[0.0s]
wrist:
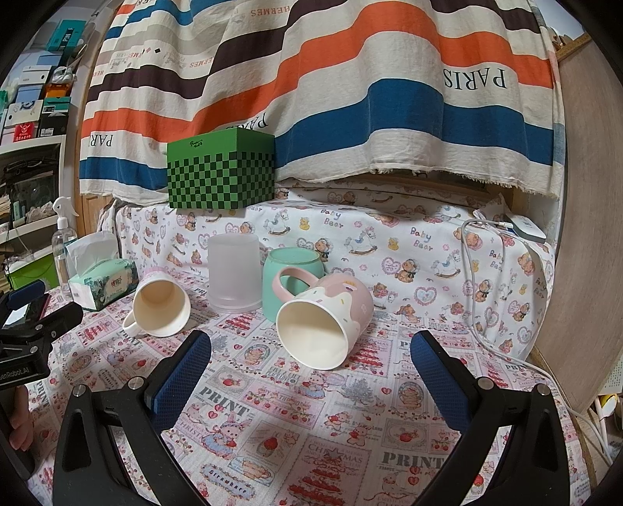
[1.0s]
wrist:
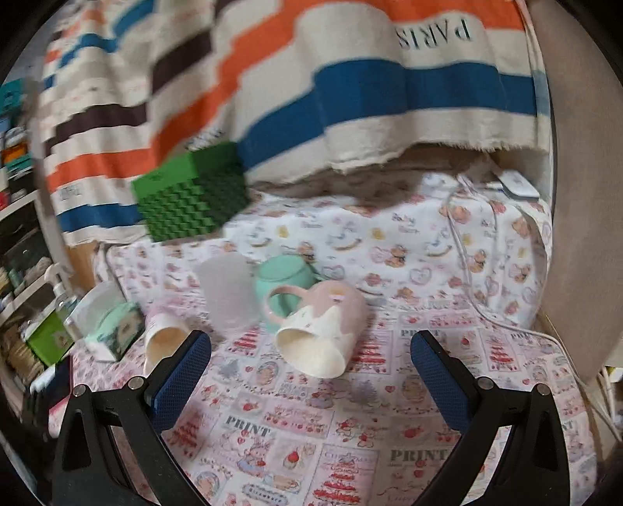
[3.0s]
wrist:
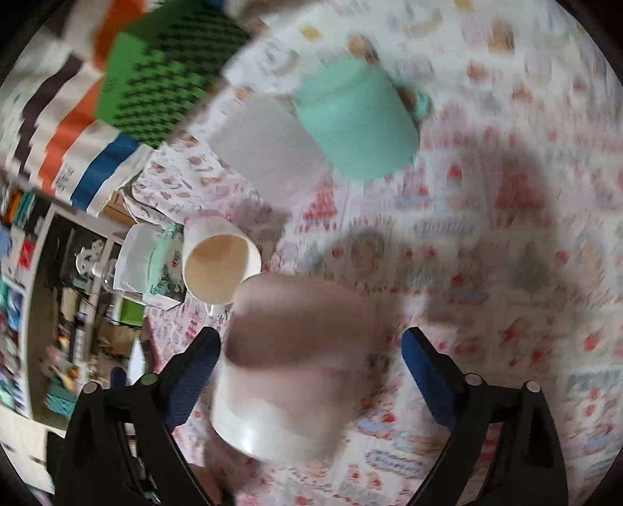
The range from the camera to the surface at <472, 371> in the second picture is 8.1 inches.
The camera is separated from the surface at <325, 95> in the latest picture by 5.6 inches.
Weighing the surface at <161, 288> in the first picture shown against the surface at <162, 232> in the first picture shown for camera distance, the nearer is the surface at <161, 288> in the first picture shown.
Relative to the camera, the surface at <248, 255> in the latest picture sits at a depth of 9.7 inches.
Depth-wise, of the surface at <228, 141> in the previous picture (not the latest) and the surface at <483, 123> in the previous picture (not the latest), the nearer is the surface at <483, 123> in the previous picture (not the latest).
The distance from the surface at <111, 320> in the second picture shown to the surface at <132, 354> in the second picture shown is 3.2 inches.
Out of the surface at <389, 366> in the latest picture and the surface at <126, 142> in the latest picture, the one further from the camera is the surface at <126, 142> in the latest picture.
